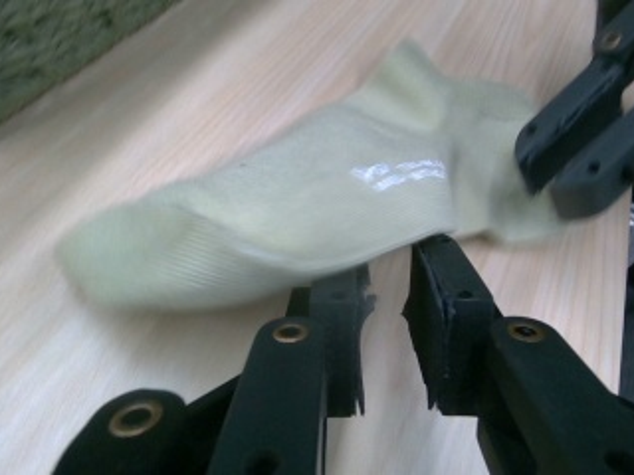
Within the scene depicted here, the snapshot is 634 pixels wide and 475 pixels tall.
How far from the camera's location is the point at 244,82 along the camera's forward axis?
156 millimetres

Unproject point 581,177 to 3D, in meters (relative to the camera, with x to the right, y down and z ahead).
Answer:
(0.071, -0.016, 0.110)

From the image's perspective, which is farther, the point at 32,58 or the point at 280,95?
the point at 280,95

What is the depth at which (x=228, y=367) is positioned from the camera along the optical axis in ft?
0.307

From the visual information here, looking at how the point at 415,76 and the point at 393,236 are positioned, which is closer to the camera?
the point at 393,236

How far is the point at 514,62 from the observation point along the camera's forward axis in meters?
0.207

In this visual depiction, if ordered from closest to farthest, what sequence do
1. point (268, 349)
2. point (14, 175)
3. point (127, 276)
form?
1. point (268, 349)
2. point (127, 276)
3. point (14, 175)

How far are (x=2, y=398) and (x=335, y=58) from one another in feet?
0.500

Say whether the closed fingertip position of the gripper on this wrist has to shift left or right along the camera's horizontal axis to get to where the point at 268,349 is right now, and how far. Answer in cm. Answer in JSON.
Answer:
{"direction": "left", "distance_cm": 2.4}

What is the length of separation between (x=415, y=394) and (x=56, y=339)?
0.297 feet

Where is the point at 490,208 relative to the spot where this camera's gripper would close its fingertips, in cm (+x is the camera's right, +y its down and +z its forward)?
(4.4, -1.8, 3.4)

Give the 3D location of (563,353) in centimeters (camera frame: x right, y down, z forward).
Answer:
(3.6, 1.7, 6.0)

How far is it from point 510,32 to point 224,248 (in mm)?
208

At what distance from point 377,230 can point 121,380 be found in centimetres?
6.9

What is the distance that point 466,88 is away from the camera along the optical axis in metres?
0.182

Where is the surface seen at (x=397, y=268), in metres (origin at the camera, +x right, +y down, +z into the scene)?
(0.024, 0.009, 0.124)

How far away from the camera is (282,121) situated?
0.151 metres

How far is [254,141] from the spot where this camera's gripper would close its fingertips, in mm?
62

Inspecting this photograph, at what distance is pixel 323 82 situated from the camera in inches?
6.52

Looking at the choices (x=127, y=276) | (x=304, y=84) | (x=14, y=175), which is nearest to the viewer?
(x=127, y=276)

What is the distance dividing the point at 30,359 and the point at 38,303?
0.043 feet

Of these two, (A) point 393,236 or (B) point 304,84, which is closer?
(A) point 393,236

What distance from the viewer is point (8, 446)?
92mm

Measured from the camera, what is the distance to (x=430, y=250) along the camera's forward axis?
8.8cm

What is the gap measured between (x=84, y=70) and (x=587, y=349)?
18.8 centimetres

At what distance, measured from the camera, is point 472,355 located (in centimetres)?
7.0

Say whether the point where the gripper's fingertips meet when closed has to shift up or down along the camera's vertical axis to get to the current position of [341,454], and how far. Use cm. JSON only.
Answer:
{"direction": "down", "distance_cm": 4.6}
